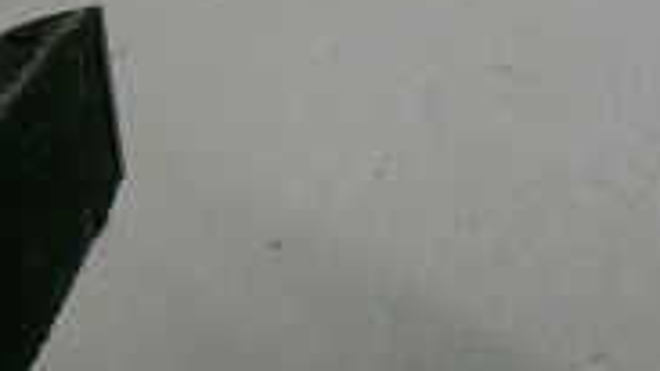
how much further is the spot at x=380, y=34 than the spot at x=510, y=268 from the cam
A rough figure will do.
Roughly 4 centimeters.
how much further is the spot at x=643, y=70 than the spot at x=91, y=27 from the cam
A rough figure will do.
Roughly 8 centimeters.
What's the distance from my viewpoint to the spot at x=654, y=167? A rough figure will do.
Roughly 16 centimeters.
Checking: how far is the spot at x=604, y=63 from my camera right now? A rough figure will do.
Roughly 19 centimeters.
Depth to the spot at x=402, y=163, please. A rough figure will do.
Roughly 17 centimeters.
